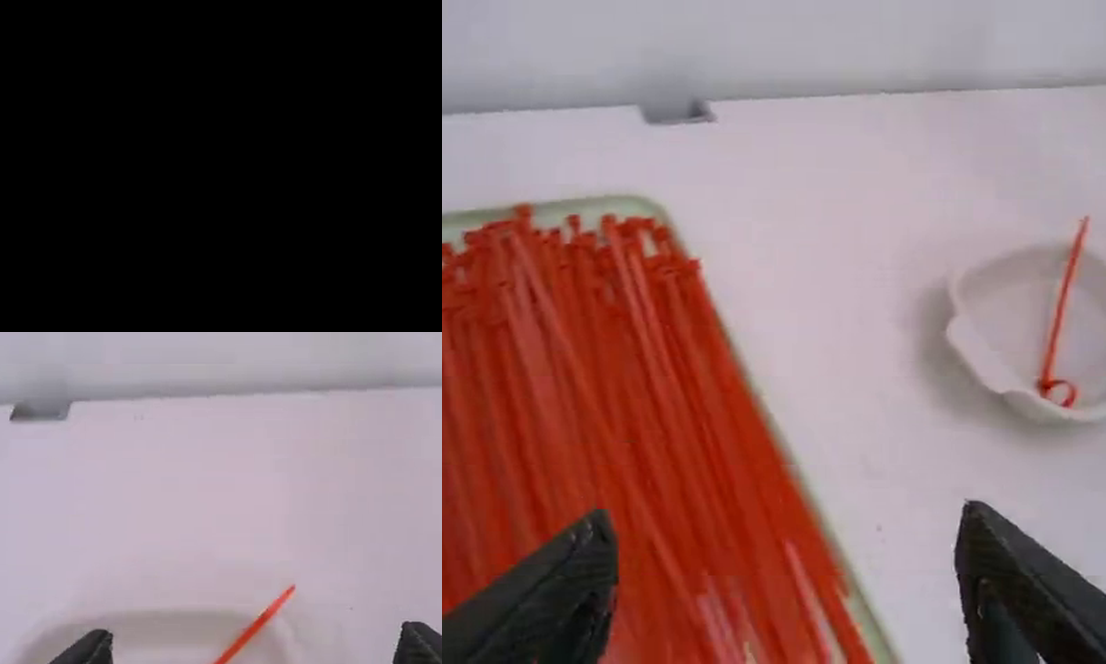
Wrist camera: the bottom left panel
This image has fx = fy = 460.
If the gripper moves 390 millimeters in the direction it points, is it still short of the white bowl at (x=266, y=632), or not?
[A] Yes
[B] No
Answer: B
